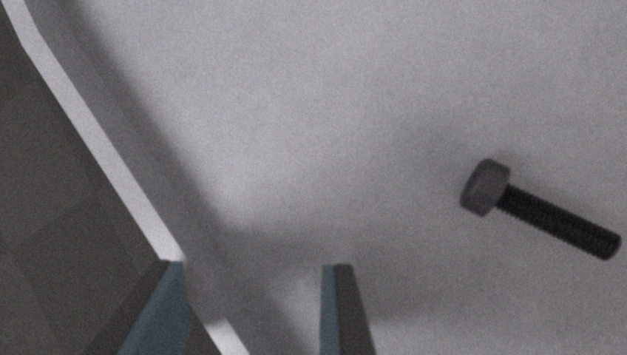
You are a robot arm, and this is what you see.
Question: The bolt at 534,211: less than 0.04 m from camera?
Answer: no

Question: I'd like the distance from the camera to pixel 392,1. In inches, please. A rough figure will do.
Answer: The depth is 3 in.

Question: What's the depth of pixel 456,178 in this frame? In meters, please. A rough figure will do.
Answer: That's 0.09 m.

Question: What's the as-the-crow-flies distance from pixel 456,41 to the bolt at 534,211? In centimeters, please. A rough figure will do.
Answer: Roughly 4 cm in a straight line.

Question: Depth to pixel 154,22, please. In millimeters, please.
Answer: 101 mm from the camera.

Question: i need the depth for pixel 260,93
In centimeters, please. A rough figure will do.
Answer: Roughly 10 cm.

